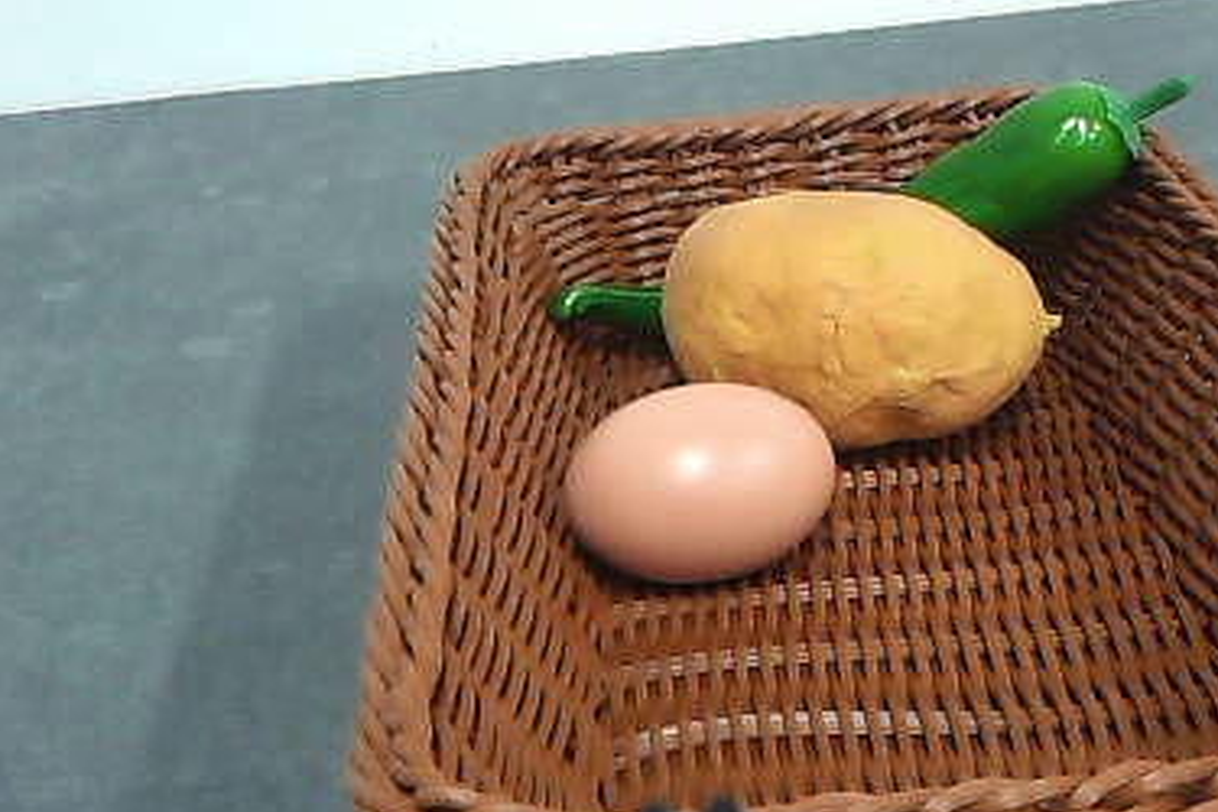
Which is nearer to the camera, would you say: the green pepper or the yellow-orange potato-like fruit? The yellow-orange potato-like fruit
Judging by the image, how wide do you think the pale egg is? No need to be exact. 6 cm
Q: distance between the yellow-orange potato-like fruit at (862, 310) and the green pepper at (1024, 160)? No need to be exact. 8 cm
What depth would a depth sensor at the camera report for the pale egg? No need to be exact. 31 cm
